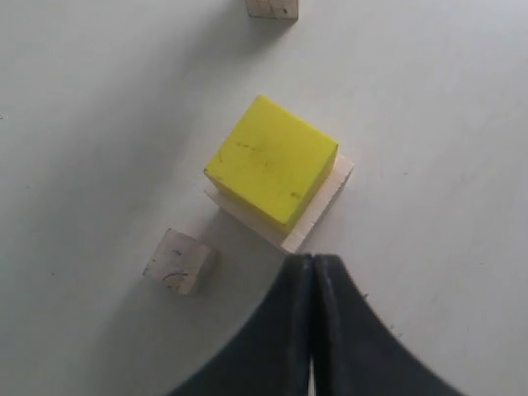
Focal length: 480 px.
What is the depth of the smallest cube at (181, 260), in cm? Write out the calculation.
True size ≈ 4.0 cm
Edges: (167, 287), (194, 239)
Size in pixels = √((194 − 167)² + (287 − 239)²) = 55 px
Depth = focal length × true size ÷ size in pixels = 480 × 4.0 ÷ 55 = 34.9 cm
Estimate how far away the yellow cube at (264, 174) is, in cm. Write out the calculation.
True size ≈ 6.0 cm
Edges: (245, 204), (301, 120)
Size in pixels = √((301 − 245)² + (204 − 120)²) = 101 px
Depth = focal length × true size ÷ size in pixels = 480 × 6.0 ÷ 101 = 28.5 cm
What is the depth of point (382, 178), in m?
0.43
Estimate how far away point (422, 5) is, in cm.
47.5
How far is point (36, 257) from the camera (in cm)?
40.6
